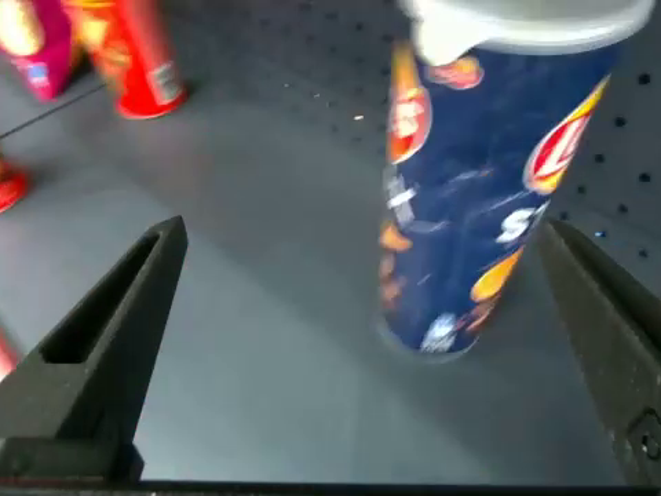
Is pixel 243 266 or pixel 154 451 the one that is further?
pixel 243 266

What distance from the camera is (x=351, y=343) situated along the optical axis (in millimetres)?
284

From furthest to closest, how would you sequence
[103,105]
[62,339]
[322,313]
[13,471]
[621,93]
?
1. [103,105]
2. [322,313]
3. [621,93]
4. [62,339]
5. [13,471]

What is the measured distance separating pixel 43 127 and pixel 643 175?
0.490m

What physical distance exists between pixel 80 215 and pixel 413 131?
305mm

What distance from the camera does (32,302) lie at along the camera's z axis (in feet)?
1.002

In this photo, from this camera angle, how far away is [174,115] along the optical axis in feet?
1.434

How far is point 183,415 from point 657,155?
0.966 feet

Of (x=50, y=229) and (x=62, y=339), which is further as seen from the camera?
(x=50, y=229)

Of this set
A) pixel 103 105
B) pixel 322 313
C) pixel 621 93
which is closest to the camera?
pixel 621 93

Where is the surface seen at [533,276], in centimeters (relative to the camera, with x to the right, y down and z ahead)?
(14.0, 2.0, 31.3)

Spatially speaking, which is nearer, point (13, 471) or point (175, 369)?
point (13, 471)

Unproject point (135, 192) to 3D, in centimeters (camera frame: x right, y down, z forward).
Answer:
(-16.0, -4.6, 37.2)

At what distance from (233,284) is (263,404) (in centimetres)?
8.8

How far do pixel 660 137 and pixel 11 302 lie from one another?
0.406 metres

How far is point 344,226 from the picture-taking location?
0.346 metres

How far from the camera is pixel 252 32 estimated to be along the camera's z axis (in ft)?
1.309

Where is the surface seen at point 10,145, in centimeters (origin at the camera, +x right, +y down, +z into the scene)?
(-29.8, -9.6, 41.6)

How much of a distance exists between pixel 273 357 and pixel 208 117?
26.0 centimetres

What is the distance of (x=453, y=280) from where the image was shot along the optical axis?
202 mm

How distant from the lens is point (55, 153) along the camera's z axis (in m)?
0.406

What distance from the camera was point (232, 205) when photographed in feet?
1.182

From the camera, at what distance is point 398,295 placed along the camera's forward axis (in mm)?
236
